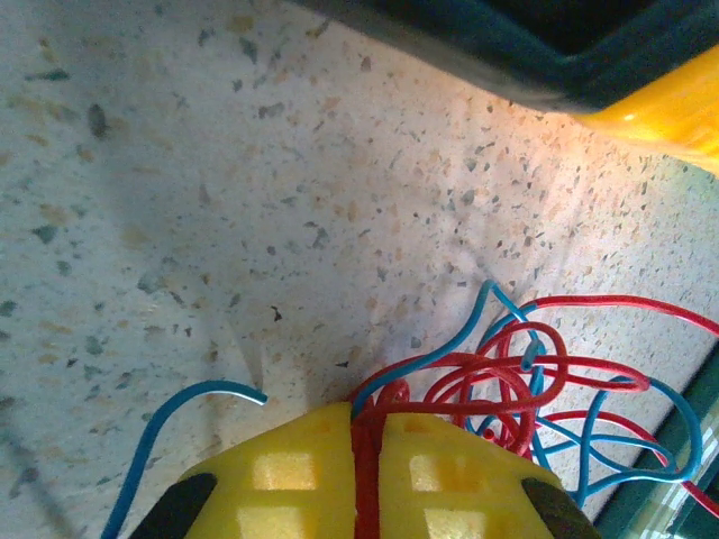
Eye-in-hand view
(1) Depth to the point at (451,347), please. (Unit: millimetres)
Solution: Approximately 104 mm.
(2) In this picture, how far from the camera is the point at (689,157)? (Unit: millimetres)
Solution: I'd estimate 83 mm.
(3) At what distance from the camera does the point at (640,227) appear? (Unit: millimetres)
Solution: Roughly 150 mm from the viewpoint.
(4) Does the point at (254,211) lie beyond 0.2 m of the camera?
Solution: No
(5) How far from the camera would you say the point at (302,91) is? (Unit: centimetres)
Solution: The depth is 6.4 cm.
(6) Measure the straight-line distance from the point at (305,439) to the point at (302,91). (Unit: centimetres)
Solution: That's roughly 5.6 cm.
